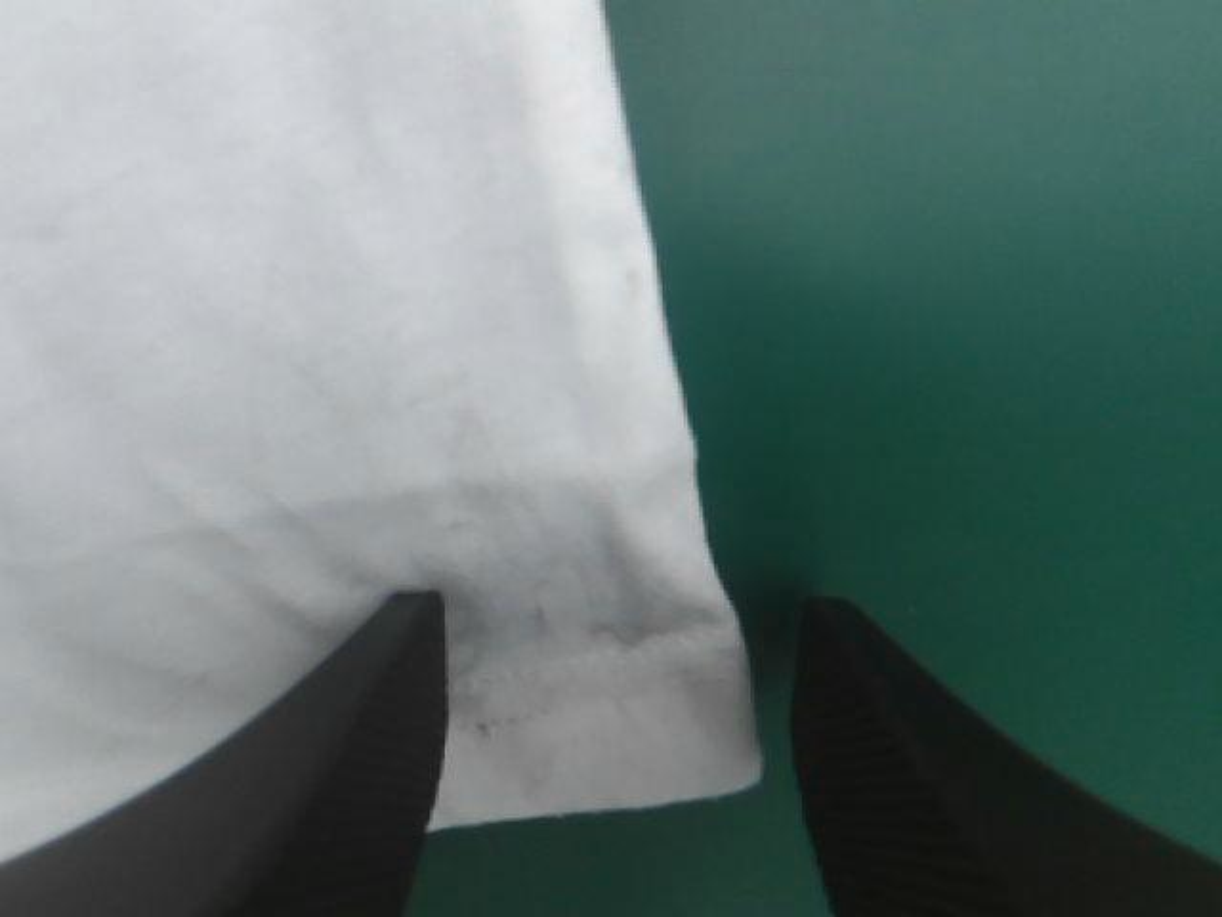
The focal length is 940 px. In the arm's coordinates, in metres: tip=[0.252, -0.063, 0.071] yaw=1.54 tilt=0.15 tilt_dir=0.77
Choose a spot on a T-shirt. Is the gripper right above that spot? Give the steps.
T-shirt: pixel (592, 726)
Spot straight below the gripper: (619, 662)
Error right in the picture ≈ -0.004 m
Error up in the picture ≈ -0.011 m
Picture right, in the arm's axes = (cos(yaw), sin(yaw)) = (cos(1.54), sin(1.54)) = (0.031, 1.000)
Picture up, in the arm's axes = (-sin(yaw), cos(yaw)) = (-1.000, 0.031)
Move = error right × picture right + error up × picture up = -0.004 × (0.031, 1.000) + (-0.011) × (-1.000, 0.031) = (0.011, -0.004) m
Goal = tip + move = (0.252, -0.063) + (0.011, -0.004) = (0.263, -0.067) m
Distance to move = √(0.011² + (-0.004)²) = 0.012 m
Lined up (within 0.02 m)? 0.012 < 0.02, so yes
